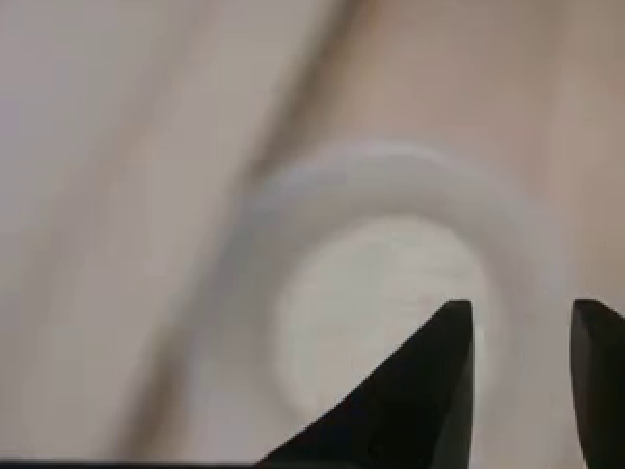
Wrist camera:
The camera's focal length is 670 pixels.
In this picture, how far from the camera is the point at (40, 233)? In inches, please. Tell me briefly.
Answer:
In this image, the depth of the point at (40, 233) is roughly 11.5 inches.
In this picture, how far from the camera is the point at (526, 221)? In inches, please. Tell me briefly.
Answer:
In this image, the depth of the point at (526, 221) is roughly 10.3 inches.
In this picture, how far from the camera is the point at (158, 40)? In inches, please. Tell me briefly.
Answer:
In this image, the depth of the point at (158, 40) is roughly 11.5 inches.
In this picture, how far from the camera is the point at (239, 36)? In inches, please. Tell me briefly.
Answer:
In this image, the depth of the point at (239, 36) is roughly 11.3 inches.
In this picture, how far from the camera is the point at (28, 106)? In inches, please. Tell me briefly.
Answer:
In this image, the depth of the point at (28, 106) is roughly 11.7 inches.
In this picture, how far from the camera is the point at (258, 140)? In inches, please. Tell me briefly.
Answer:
In this image, the depth of the point at (258, 140) is roughly 11.1 inches.
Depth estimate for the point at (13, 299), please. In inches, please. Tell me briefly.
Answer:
The point at (13, 299) appears at a camera distance of 11.5 inches.
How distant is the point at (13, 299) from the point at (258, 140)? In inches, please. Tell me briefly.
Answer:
The point at (13, 299) lies at a distance from the point at (258, 140) of about 4.4 inches.
